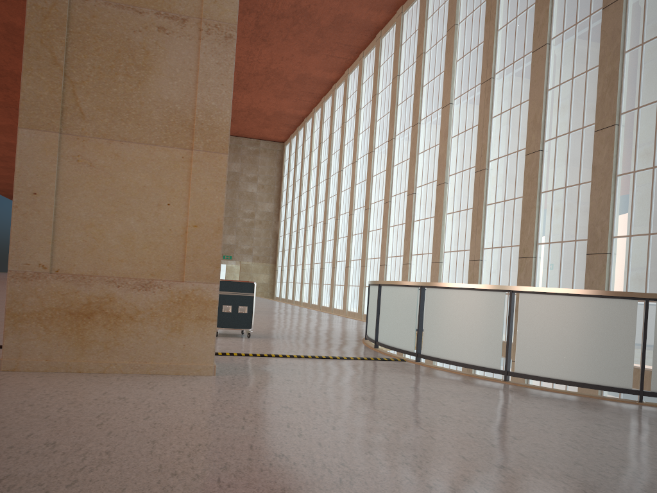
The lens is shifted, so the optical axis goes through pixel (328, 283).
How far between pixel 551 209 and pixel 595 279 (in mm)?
3180

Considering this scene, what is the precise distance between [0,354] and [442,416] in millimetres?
7472

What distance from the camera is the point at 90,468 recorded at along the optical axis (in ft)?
14.4

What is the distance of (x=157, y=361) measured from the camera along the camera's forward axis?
8774mm

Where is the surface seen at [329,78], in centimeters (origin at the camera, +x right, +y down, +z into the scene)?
(7, -1559, 4318)

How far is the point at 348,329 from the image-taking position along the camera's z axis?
21.0 m

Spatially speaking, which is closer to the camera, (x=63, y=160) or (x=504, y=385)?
(x=63, y=160)

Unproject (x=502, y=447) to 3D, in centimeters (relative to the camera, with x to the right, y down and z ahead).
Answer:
(179, 168, 582)

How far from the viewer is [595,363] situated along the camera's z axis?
9410mm

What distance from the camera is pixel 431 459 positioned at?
5.24 metres

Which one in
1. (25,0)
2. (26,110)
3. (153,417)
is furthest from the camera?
(25,0)

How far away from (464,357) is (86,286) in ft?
22.8

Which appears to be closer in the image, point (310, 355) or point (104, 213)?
point (104, 213)

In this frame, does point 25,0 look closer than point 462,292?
No

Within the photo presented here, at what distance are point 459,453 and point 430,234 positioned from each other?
21523 mm

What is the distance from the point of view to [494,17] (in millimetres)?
21878

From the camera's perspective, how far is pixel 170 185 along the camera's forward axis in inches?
347

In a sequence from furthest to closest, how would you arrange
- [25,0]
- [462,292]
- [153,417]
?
1. [25,0]
2. [462,292]
3. [153,417]

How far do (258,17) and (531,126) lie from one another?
2135cm

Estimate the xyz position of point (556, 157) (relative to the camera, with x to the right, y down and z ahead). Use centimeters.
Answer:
(721, -399, 1795)

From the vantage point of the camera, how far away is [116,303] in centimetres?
860

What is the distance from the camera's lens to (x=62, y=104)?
8396 mm

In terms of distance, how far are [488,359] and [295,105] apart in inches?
1713
